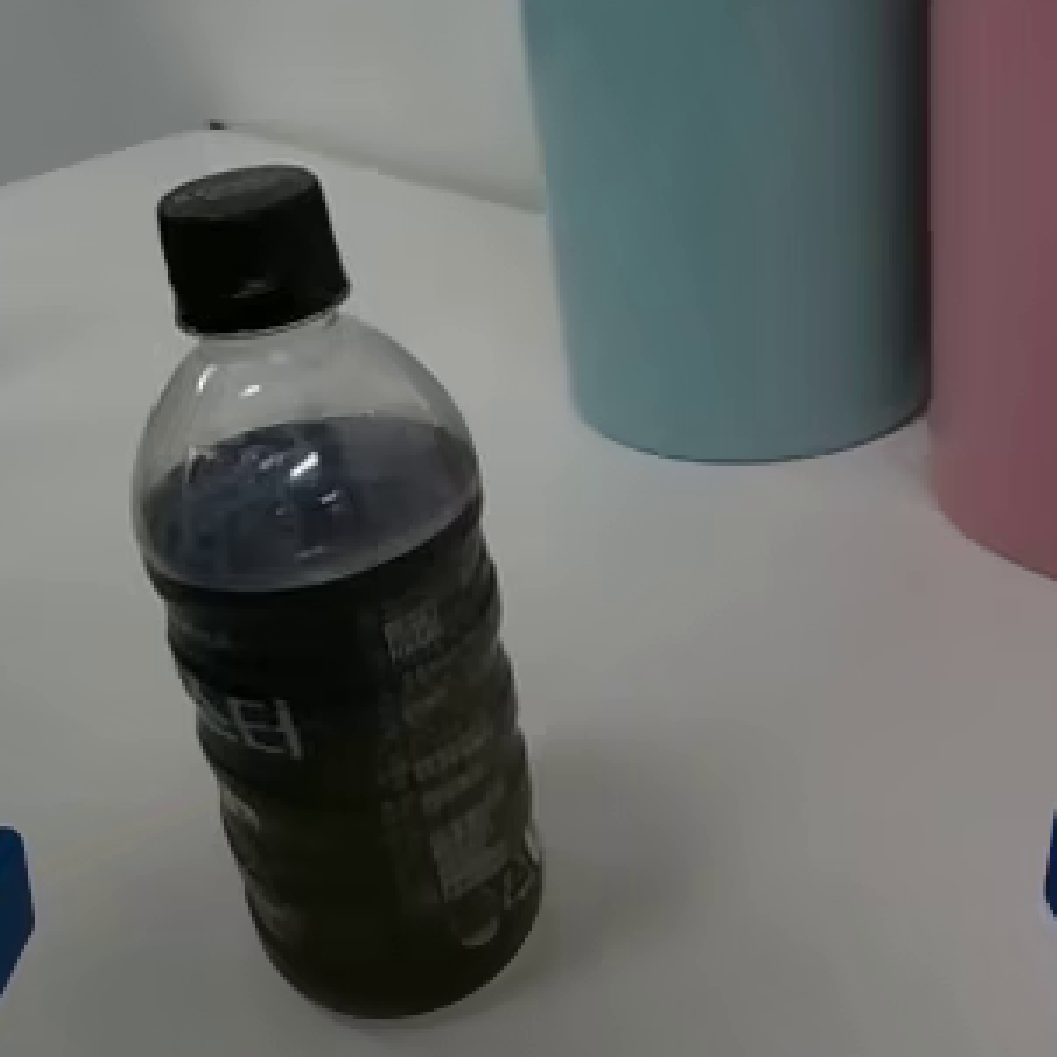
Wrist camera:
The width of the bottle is 64 millimeters.
